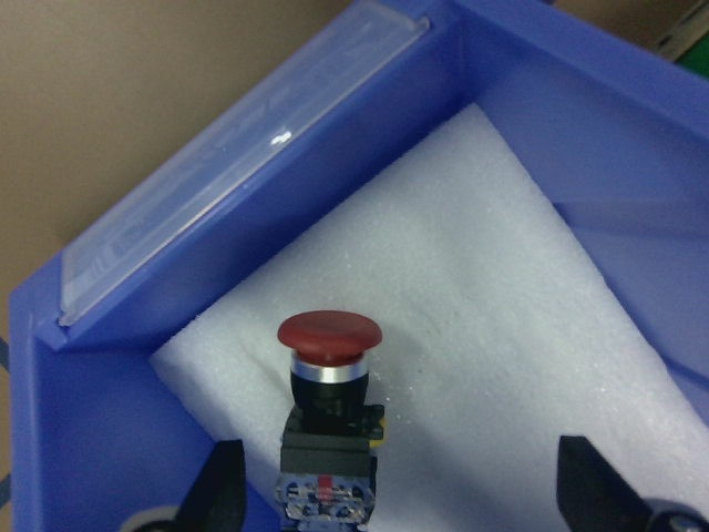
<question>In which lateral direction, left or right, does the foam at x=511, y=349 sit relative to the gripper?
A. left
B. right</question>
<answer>B</answer>
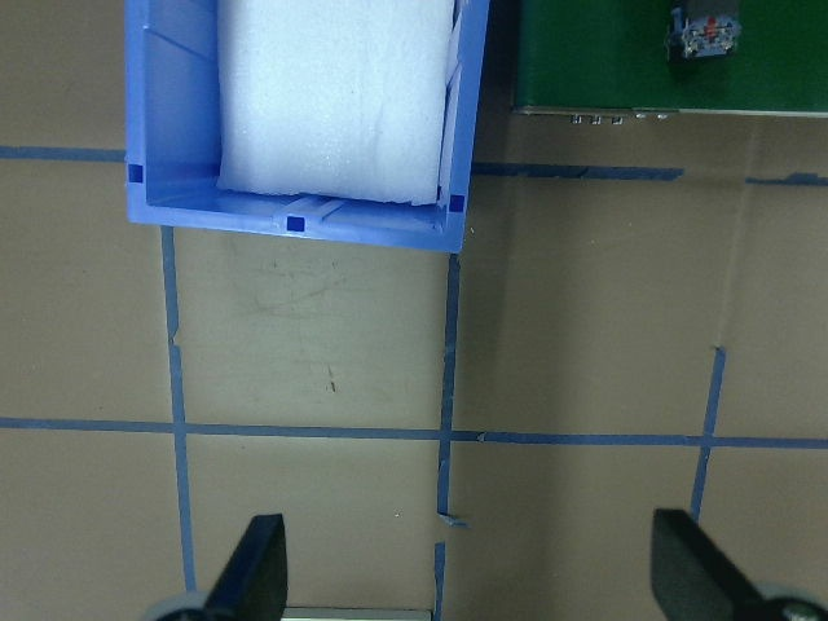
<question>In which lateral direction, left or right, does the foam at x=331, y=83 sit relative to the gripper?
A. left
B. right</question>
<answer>A</answer>
